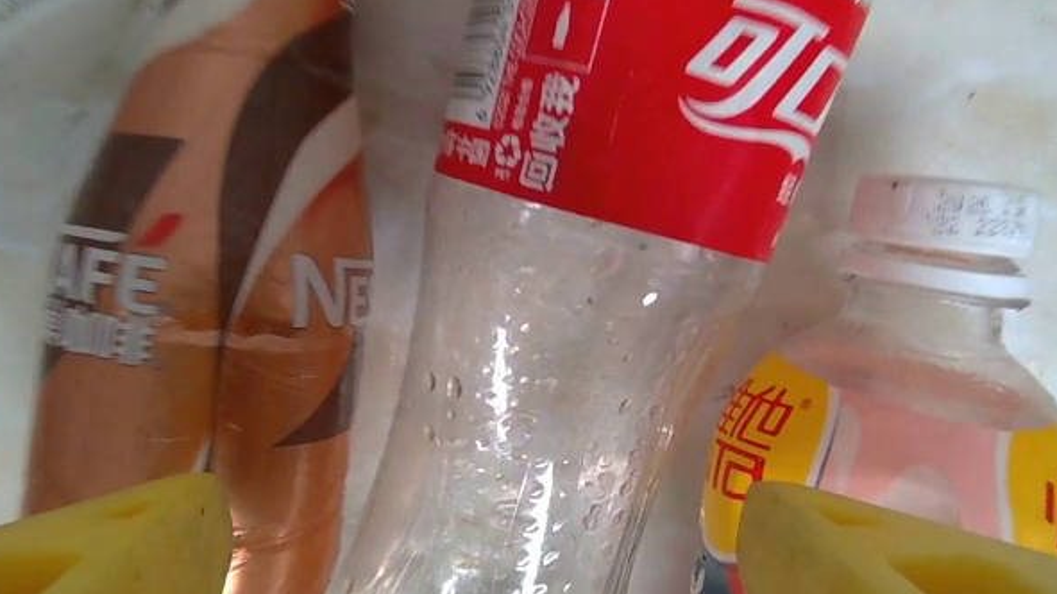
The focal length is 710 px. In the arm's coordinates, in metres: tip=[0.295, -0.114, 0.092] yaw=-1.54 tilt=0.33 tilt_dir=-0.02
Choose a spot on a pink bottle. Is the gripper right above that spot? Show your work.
Pink bottle: pixel (920, 394)
Spot straight below the gripper: (481, 441)
Error right in the image ≈ 0.072 m
Error up in the image ≈ 0.009 m
Image right, in the arm's axes = (cos(yaw), sin(yaw)) = (cos(-1.54), sin(-1.54)) = (0.031, -1.000)
Image up, in the arm's axes = (-sin(yaw), cos(yaw)) = (1.000, 0.031)
Move = error right * image right + error up * image up = 0.072 * (0.031, -1.000) + 0.009 * (1.000, 0.031) = (0.011, -0.072) m
New position = tip + move = (0.295, -0.114) + (0.011, -0.072) = (0.306, -0.186) m
Distance to move = sqrt(0.011^2 + (-0.072)^2) = 0.073 m
Lined up (within 0.02 m)? 0.073 >= 0.02, so no
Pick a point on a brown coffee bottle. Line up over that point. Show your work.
Brown coffee bottle: pixel (224, 306)
Spot straight below the gripper: (481, 441)
Error right in the image ≈ -0.042 m
Error up in the image ≈ 0.023 m
Image right, in the arm's axes = (cos(yaw), sin(yaw)) = (cos(-1.54), sin(-1.54)) = (0.031, -1.000)
Image up, in the arm's axes = (-sin(yaw), cos(yaw)) = (1.000, 0.031)
Move = error right * image right + error up * image up = -0.042 * (0.031, -1.000) + 0.023 * (1.000, 0.031) = (0.022, 0.043) m
New position = tip + move = (0.295, -0.114) + (0.022, 0.043) = (0.317, -0.071) m
Distance to move = sqrt(0.022^2 + 0.043^2) = 0.048 m
Lined up before the move (within 0.02 m)? 0.048 >= 0.02, so no
